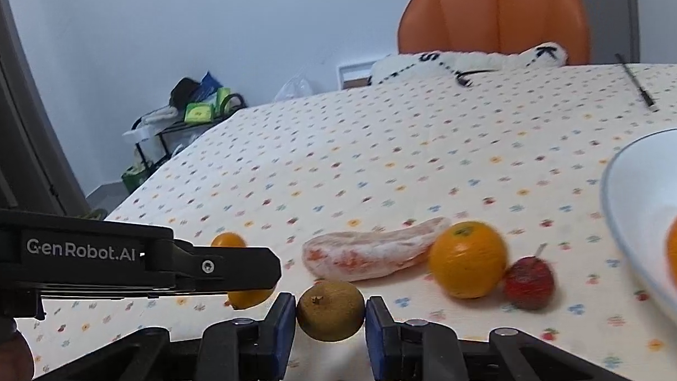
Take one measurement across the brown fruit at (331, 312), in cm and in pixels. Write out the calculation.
True span ≈ 2.0 cm
Edges: (331, 281), (331, 341)
Span in the image = 341 − 281 = 60 px
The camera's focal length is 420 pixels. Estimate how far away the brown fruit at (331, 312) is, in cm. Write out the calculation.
Depth = focal length × true span / span in the image = 420 × 2.0 / 60 = 14.0 cm
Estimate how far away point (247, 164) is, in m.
0.429
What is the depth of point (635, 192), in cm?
18.9
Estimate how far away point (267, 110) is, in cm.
60.7
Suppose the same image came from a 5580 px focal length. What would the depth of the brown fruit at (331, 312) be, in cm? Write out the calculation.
Depth = focal length × true span / span in the image = 5580 × 2.0 / 60 = 186.0 cm
